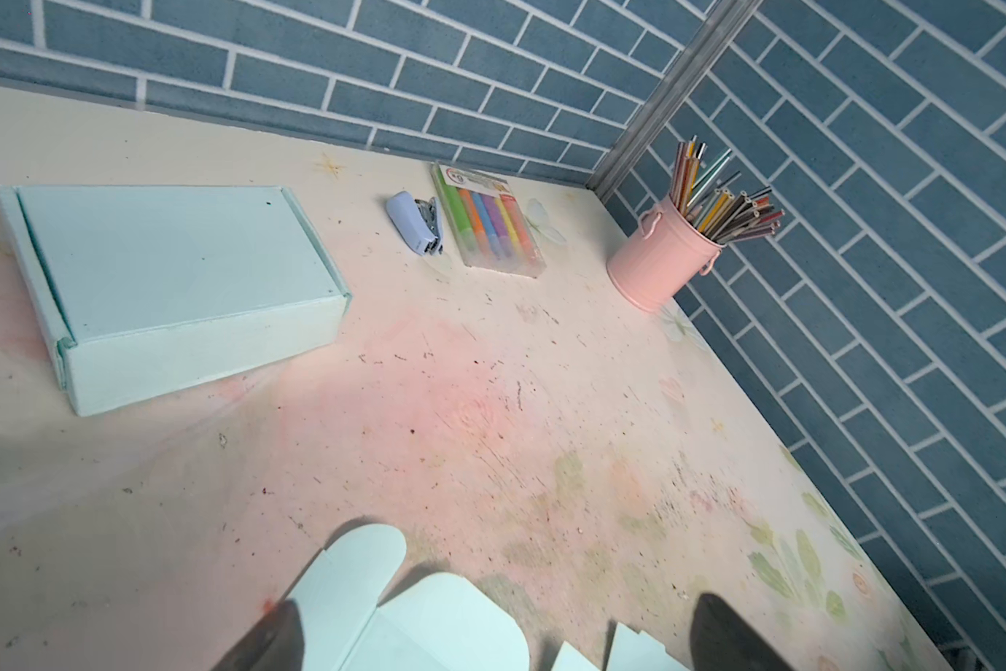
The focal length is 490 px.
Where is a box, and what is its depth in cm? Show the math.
Pixel: (184, 284)
Edges: (156, 186), (212, 379)
Span in pixels = sqrt((212 - 156)**2 + (379 - 186)**2) = 201 px
True span ~ 11.8 cm
Distance = focal length * true span / span in pixels = 490 * 11.8 / 201 = 28.8 cm
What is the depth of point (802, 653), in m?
0.421
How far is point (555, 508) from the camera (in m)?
0.374
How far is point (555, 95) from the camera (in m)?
0.661
